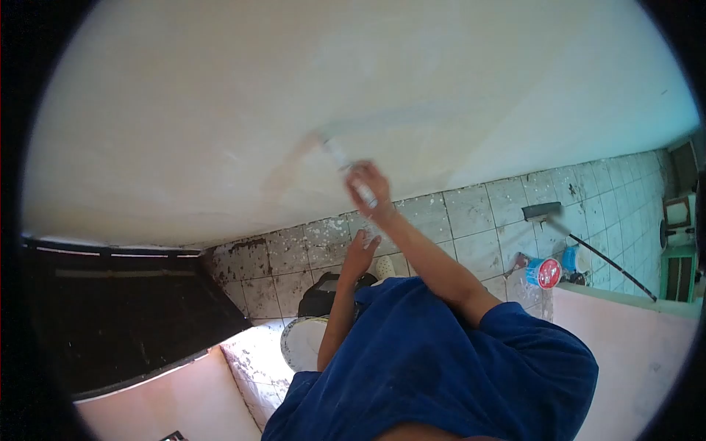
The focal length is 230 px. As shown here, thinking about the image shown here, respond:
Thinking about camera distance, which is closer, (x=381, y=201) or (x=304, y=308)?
(x=381, y=201)

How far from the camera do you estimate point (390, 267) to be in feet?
4.24

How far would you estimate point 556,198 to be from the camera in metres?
1.26

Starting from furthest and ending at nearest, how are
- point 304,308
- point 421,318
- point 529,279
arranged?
point 529,279
point 304,308
point 421,318

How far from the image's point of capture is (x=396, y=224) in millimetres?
410

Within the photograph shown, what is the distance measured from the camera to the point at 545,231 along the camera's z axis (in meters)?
1.23

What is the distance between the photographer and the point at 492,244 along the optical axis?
1285mm

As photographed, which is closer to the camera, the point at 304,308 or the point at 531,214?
the point at 304,308

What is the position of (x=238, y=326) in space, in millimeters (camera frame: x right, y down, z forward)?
(-1002, 831, 1375)

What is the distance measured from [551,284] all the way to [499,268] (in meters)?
0.39

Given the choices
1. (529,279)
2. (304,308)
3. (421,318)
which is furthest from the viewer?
(529,279)

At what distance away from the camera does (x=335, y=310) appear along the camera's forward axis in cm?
44.3

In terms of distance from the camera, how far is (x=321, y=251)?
1.41m

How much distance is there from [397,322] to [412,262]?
0.378 ft

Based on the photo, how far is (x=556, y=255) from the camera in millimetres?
1186

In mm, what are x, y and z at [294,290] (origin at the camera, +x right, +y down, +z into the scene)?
(-501, 489, 1413)

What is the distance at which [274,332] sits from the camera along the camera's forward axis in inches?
53.97

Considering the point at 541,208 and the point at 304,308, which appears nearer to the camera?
the point at 304,308

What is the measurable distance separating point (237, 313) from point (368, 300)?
141.3 centimetres

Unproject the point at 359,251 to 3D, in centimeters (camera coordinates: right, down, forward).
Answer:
(-2.0, 7.4, 49.6)

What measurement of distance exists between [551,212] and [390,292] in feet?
4.97

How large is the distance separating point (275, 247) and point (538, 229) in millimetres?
1827

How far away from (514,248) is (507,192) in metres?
0.38
